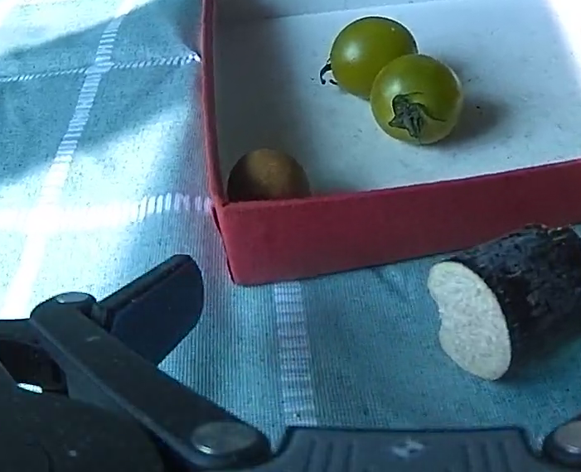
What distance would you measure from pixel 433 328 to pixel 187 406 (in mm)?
113

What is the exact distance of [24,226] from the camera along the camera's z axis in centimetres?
21.3

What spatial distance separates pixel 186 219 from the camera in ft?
0.689

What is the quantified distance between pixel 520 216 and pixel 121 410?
14.6cm

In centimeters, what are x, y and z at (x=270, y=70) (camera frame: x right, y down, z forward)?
(-1.0, -7.4, 27.4)

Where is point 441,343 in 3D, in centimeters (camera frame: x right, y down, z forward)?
(4.1, 3.1, 16.8)

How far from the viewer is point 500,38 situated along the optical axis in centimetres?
28.5

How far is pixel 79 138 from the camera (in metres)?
0.250

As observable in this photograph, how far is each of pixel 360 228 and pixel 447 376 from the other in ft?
0.159

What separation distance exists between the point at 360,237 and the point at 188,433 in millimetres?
117

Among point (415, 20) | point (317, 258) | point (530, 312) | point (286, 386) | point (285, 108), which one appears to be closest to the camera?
point (530, 312)

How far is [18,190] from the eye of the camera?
8.95 inches

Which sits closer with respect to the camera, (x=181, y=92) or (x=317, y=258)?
(x=317, y=258)

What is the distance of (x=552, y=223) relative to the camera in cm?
19.2

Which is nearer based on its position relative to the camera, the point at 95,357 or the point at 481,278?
the point at 95,357

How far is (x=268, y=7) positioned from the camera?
310 millimetres

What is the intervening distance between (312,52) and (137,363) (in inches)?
8.93

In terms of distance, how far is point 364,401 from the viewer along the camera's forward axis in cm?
15.9

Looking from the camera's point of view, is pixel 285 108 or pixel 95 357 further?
pixel 285 108

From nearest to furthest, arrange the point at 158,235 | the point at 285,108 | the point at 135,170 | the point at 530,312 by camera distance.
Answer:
the point at 530,312
the point at 158,235
the point at 135,170
the point at 285,108

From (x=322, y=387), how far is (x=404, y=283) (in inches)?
1.75

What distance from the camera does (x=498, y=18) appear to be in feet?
0.983

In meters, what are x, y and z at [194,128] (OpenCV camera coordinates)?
(-0.040, -0.042, 0.247)
